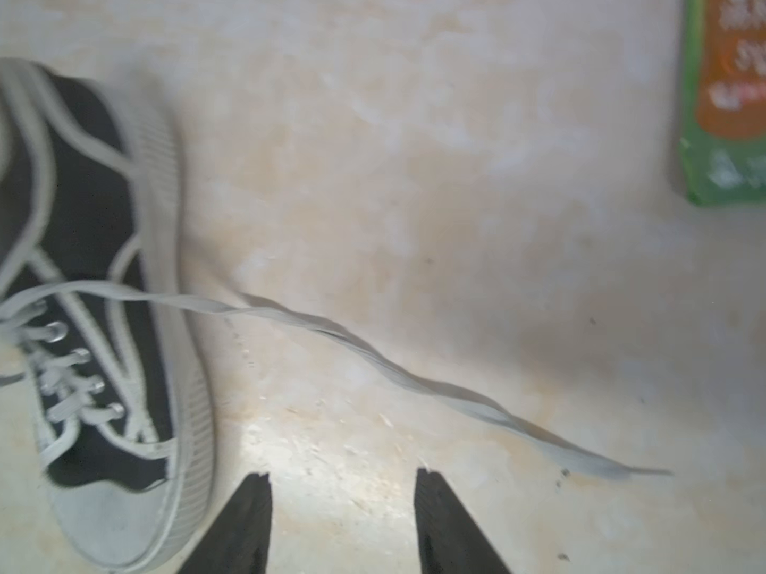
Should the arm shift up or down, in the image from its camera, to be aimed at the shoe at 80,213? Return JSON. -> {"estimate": "up"}
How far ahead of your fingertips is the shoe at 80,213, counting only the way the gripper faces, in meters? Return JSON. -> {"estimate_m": 0.088}
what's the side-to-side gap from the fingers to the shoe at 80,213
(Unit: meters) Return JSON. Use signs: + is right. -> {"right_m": -0.117}
